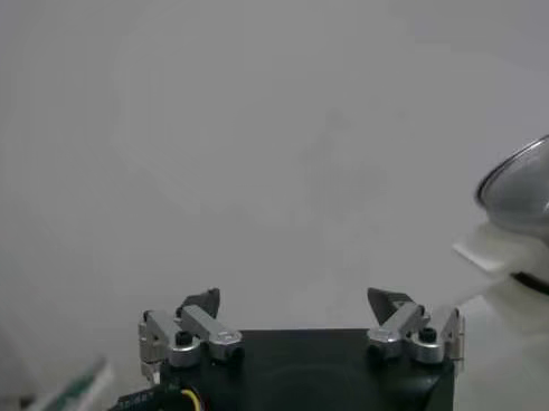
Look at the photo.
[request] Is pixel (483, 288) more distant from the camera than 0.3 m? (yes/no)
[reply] Yes.
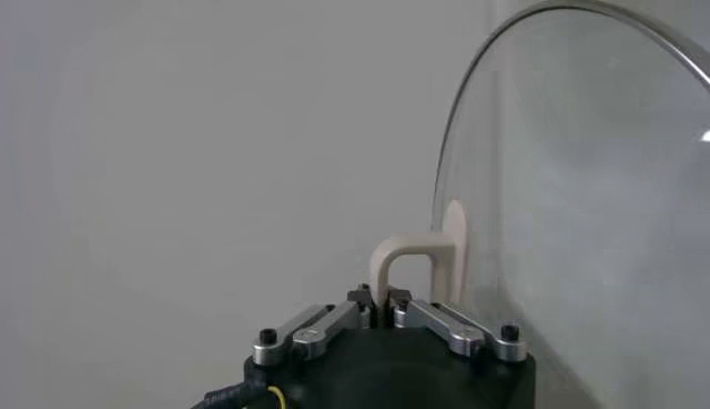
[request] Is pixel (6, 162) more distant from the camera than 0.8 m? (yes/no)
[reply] No.
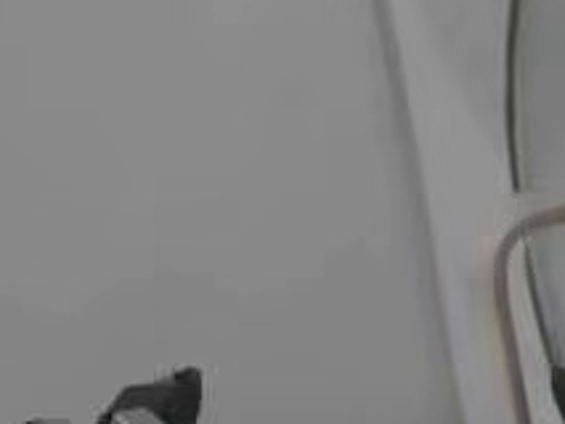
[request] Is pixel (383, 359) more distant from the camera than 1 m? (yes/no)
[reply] No.
